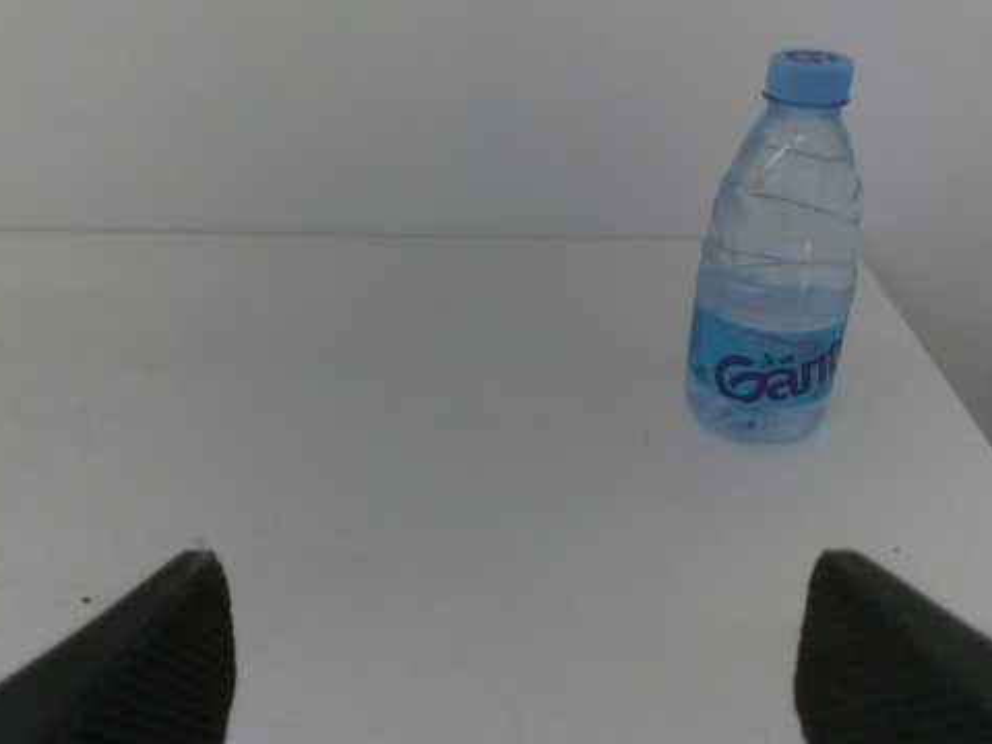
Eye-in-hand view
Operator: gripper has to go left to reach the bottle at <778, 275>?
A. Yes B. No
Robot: B
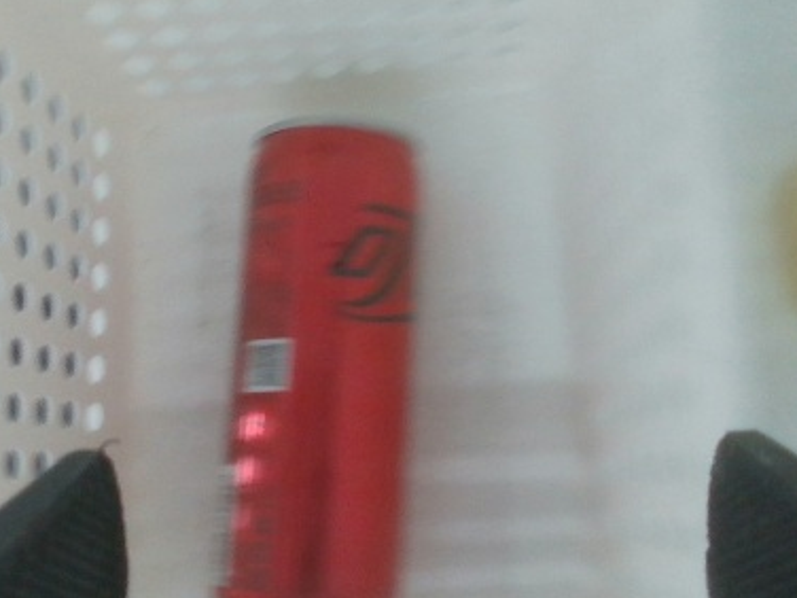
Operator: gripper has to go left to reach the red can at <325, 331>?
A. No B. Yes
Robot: B
